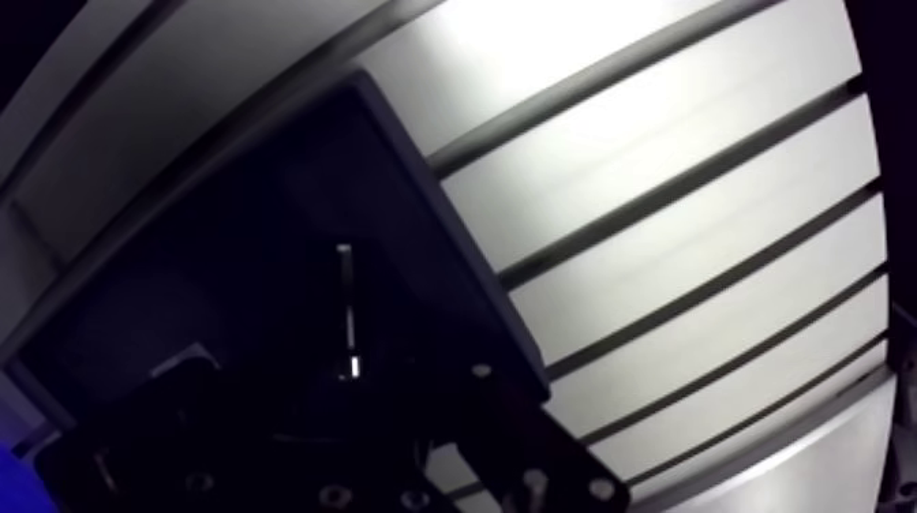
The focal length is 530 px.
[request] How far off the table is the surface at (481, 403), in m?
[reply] 0.076 m.
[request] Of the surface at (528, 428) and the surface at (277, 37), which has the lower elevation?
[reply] The surface at (277, 37).
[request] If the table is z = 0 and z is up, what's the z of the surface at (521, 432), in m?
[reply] 0.088 m.
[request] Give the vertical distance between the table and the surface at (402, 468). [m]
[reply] 0.101 m.
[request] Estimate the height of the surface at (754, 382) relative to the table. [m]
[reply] 0.000 m.
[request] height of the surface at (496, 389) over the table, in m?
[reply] 0.072 m.
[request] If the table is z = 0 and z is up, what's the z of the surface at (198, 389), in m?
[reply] 0.073 m.
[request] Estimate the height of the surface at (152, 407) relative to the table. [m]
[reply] 0.082 m.
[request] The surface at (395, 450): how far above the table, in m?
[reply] 0.096 m.
